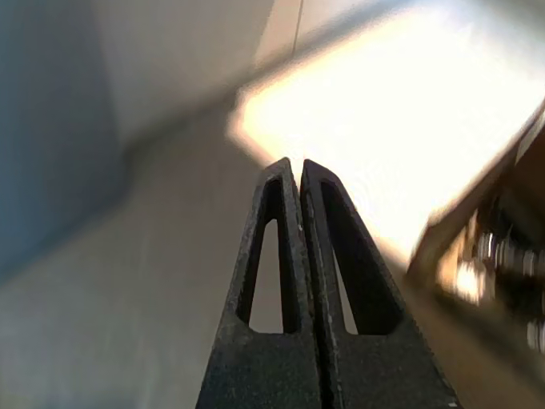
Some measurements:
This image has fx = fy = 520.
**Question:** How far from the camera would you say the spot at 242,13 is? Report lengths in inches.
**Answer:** It's 46.7 in away.

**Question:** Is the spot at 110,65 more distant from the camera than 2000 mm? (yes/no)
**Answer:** no

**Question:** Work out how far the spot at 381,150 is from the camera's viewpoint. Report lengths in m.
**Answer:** The spot at 381,150 sits about 1.367 m away.

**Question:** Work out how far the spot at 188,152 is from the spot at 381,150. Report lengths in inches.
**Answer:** I get 19.8 in.

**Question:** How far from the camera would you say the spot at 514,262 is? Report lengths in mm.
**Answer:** 1055 mm or so.

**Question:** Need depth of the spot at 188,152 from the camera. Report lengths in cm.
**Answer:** The camera is 131.1 cm from the spot at 188,152.

